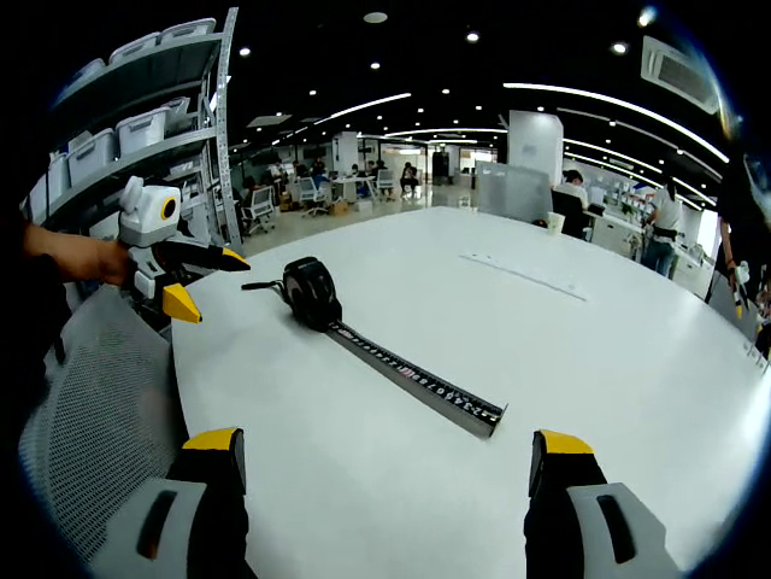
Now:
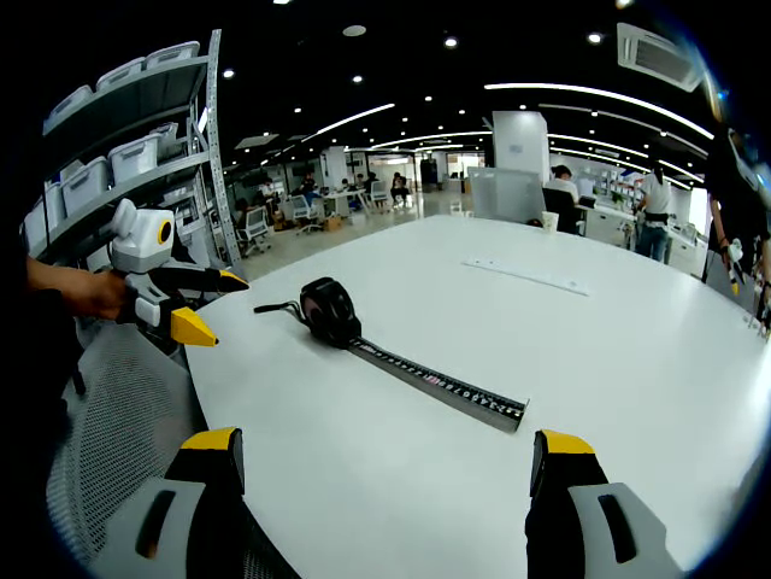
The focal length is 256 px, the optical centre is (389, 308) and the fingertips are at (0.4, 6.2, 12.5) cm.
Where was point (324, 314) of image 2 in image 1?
[304, 294]
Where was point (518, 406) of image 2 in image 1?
[495, 410]
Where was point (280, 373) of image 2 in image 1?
[256, 352]
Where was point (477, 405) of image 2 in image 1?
[451, 405]
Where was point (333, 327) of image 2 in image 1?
[312, 308]
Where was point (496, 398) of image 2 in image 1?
[473, 399]
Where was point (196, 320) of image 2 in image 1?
[184, 296]
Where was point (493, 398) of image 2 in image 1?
[469, 399]
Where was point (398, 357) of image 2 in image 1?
[374, 345]
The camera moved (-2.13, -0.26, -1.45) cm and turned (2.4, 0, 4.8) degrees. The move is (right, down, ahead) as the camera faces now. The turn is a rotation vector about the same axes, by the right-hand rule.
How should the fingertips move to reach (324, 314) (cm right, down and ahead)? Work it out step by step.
In image 1: (304, 294)
Lens distortion: too large to triangulate
Depth: about 33.0 cm
Right of the camera = (x - centre x) * depth / focal length = (324 - 389) * 33.0 / 256 = -8.4 cm
Down from the camera = (y - centre y) * depth / focal length = (314 - 308) * 33.0 / 256 = 0.8 cm
Offset = (right, down, depth) - fingertips = (-8.4, 0.8, 33.0) - (0.4, 6.2, 12.5) = (-8.8, -5.4, 20.5) cm
If I closed now, would that point be between the fingertips? no
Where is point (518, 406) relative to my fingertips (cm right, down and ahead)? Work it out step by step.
In image 1: (495, 410)
Lens distortion: too large to triangulate
Depth: about 20.3 cm
Right of the camera: about 12.0 cm
Down from the camera: about 9.1 cm
Offset = (right, down, depth) - fingertips = (12.0, 9.1, 20.3) - (0.4, 6.2, 12.5) = (11.6, 2.9, 7.8) cm
If I closed now, would that point be between the fingertips? no
